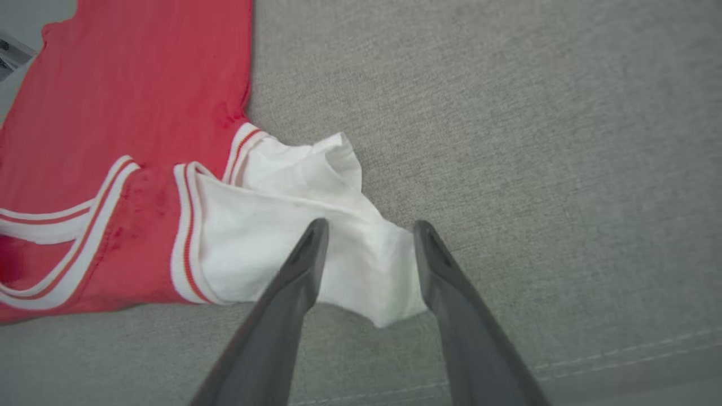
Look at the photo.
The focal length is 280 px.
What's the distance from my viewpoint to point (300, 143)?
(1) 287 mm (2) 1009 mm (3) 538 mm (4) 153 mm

4

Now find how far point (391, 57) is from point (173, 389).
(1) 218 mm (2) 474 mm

1

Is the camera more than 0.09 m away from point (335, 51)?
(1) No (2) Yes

2

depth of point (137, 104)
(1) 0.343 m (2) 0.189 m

2

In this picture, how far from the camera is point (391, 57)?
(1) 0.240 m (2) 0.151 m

2

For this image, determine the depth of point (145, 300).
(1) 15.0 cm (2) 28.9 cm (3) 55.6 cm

1

